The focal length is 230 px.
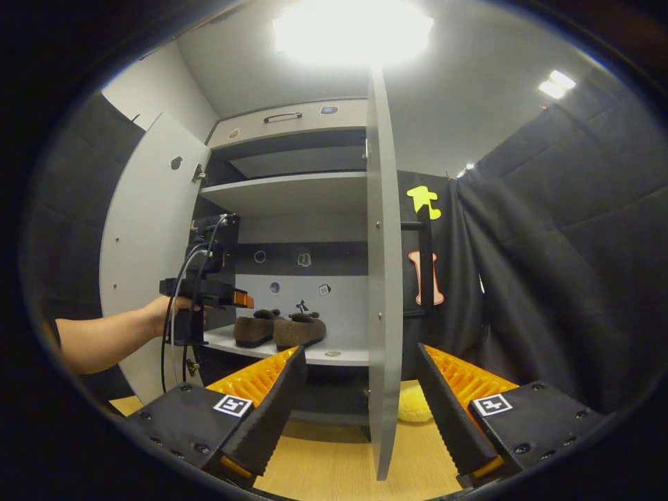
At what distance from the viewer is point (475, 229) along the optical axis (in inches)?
41.54

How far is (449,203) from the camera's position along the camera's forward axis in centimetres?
124.8

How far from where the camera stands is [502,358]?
0.697 meters

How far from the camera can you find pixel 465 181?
117.4 cm

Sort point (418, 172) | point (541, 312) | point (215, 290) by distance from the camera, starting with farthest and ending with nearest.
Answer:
point (418, 172) → point (541, 312) → point (215, 290)

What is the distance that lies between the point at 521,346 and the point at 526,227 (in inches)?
22.65

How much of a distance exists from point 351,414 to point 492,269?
3.092 ft

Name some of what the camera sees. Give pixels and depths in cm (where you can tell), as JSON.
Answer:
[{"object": "handle", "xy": [288, 117], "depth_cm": 53.2}, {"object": "wooden floor", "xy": [332, 466]}]

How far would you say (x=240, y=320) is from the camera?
1.608 feet

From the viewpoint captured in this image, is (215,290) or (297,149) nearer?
(215,290)

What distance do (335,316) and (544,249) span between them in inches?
33.18

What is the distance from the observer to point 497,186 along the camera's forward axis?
2.816 ft

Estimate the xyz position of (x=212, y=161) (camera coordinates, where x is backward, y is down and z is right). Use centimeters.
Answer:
(-57.1, -31.2, -39.0)

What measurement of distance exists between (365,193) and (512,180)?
0.779m

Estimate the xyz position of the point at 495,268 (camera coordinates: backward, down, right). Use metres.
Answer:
(-0.855, 0.094, 0.770)

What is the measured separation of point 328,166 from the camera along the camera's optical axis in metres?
0.714

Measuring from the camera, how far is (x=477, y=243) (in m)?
1.011
